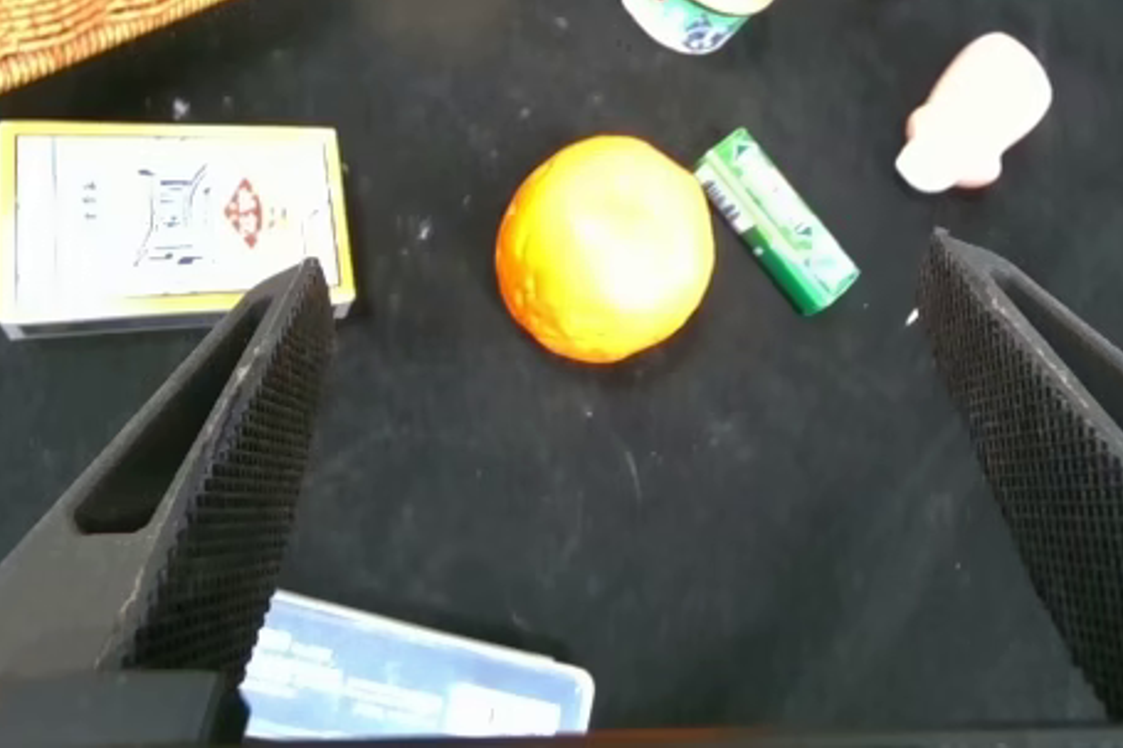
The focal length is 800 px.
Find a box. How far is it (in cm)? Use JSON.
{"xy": [156, 213], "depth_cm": 23.6}
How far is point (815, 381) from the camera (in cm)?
32.8
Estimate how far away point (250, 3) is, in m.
0.289
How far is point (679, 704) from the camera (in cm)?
26.0
